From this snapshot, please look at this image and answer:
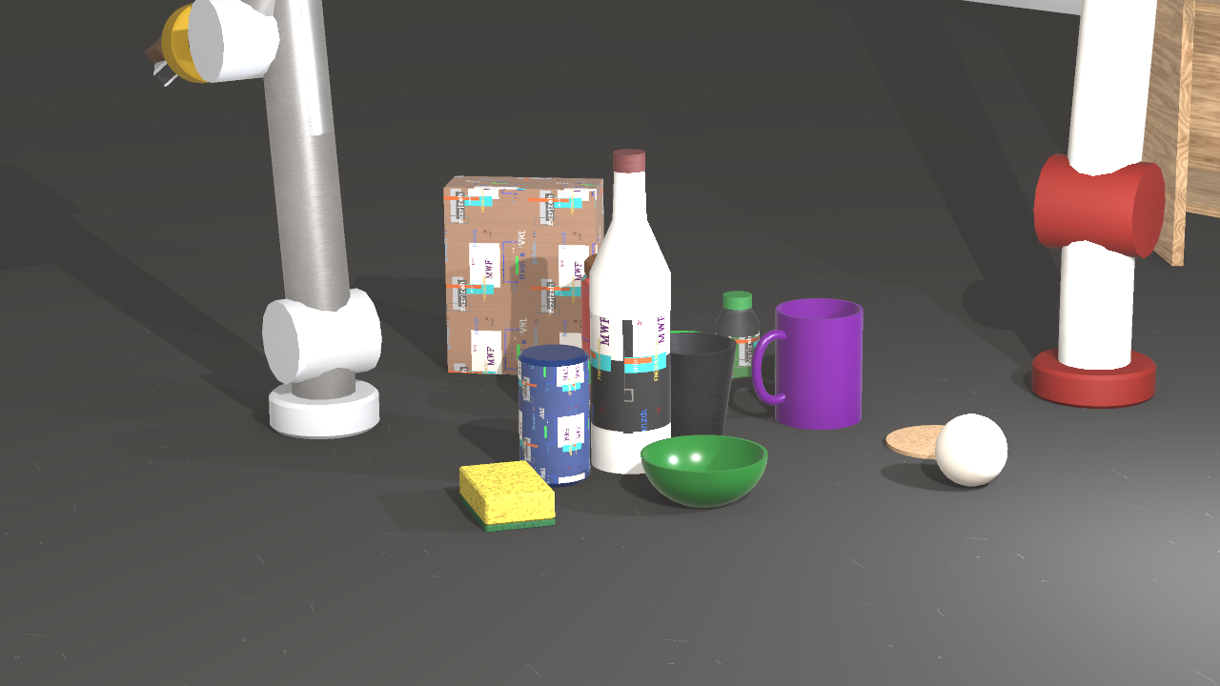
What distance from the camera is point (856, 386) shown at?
279.9 cm

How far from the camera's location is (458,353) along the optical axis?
2.998m

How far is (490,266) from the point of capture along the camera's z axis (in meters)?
2.969

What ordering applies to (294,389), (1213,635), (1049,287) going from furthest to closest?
(1049,287), (294,389), (1213,635)

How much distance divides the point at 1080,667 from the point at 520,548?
20.74 inches

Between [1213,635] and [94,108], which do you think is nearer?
[1213,635]

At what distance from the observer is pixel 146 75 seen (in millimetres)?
4893

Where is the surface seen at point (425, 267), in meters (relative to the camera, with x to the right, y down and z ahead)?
(-0.228, -0.094, 3.480)

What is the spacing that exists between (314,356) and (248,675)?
2.084ft

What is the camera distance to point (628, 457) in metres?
2.651

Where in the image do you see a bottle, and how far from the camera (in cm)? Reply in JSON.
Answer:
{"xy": [743, 332], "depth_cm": 291.1}

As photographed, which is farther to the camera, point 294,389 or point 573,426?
point 294,389

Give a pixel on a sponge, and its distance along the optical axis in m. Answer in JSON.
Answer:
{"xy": [506, 496], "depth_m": 2.490}

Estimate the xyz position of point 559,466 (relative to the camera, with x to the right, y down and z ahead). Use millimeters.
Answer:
(-46, 114, 2609)

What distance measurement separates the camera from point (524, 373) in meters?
2.599

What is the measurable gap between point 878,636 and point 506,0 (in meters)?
3.676

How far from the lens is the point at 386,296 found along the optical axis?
10.942ft

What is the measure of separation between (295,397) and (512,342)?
29.1 cm

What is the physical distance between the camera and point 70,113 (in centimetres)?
453.7
